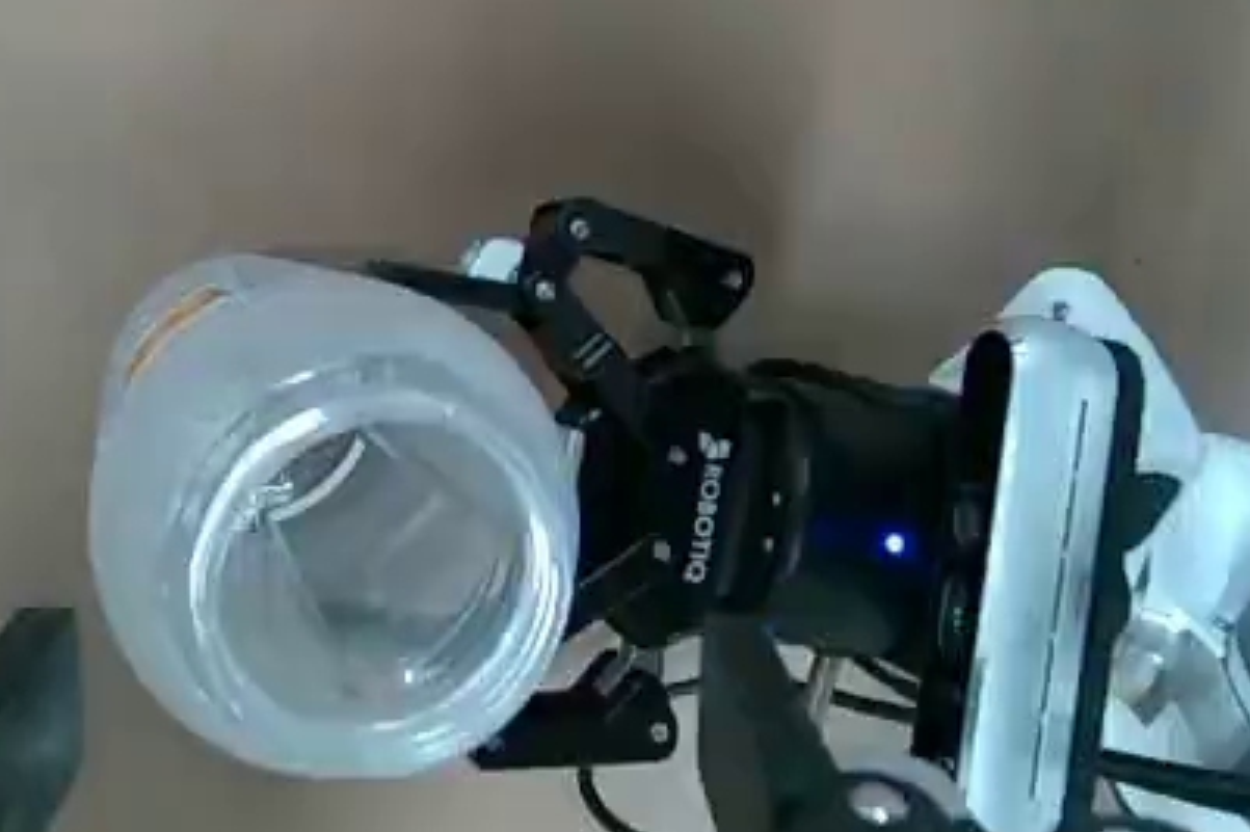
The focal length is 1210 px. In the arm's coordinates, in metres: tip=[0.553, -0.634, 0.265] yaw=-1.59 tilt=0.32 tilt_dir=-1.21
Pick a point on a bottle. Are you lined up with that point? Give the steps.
Bottle: pixel (335, 515)
Where the gripper would land: (290, 493)
Offset right in the image ≈ 0.010 m
Offset up in the image ≈ -0.006 m
Image right, in the arm's axes = (cos(yaw), sin(yaw)) = (cos(-1.59), sin(-1.59)) = (-0.019, -1.000)
Image up, in the arm's axes = (-sin(yaw), cos(yaw)) = (1.000, -0.019)
Move = offset right × image right + offset up × image up = 0.010 × (-0.019, -1.000) + (-0.006) × (1.000, -0.019) = (-0.006, -0.010) m
Goal = tip + move = (0.553, -0.634) + (-0.006, -0.010) = (0.547, -0.644) m
Distance to move = √((-0.006)² + (-0.010)²) = 0.012 m
Lined up (within 0.02 m)? 0.012 < 0.02, so yes
